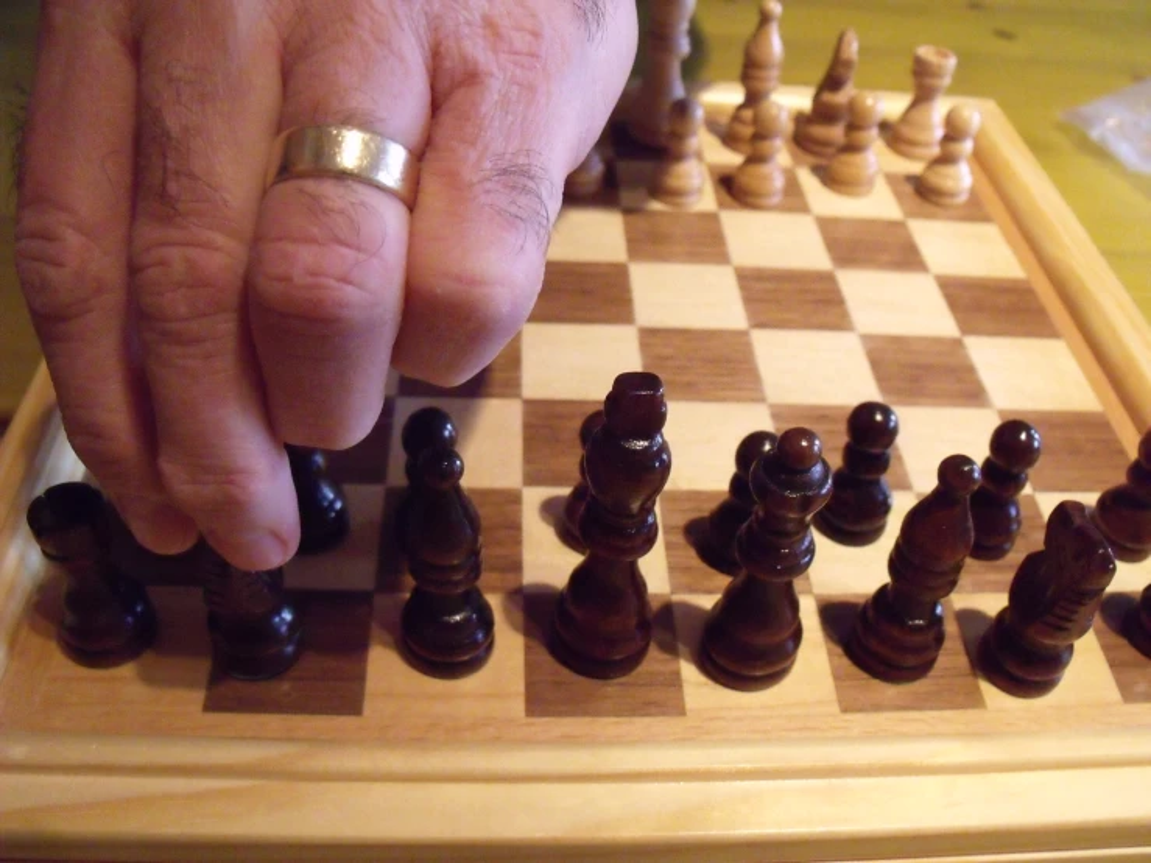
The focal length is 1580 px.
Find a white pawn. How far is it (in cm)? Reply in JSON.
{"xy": [681, 158], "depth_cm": 44.3}
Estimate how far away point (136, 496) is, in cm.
27.8
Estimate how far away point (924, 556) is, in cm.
30.6
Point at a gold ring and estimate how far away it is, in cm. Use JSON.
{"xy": [344, 159], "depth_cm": 25.2}
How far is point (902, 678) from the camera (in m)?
0.316
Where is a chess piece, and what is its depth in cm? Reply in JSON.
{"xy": [617, 535], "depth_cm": 29.8}
